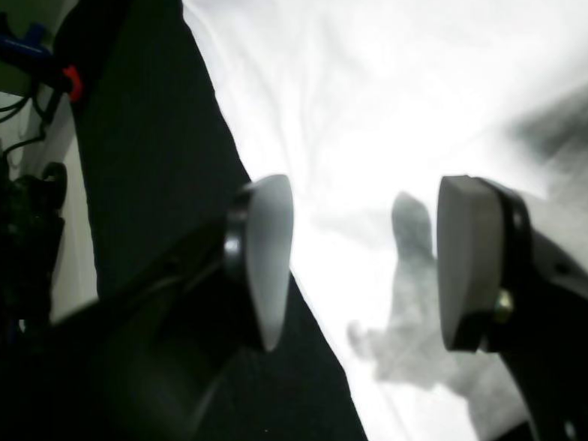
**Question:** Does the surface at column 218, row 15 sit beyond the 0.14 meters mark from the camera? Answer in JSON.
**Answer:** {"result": true}

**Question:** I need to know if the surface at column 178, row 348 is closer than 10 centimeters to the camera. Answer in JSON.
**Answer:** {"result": true}

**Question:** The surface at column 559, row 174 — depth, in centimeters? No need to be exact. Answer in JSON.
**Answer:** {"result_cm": 14}

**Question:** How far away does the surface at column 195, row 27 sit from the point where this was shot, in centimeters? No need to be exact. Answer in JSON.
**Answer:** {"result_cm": 37}

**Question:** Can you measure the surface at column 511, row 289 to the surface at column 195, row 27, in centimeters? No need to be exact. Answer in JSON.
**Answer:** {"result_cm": 36}

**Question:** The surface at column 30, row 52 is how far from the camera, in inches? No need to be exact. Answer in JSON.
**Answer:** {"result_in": 24}

